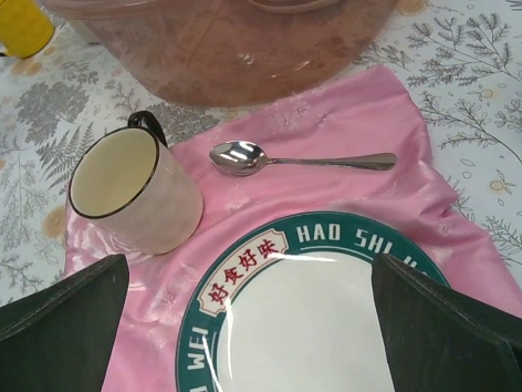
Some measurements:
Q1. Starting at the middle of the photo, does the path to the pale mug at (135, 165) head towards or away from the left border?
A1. Towards

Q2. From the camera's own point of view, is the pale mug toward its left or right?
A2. Left

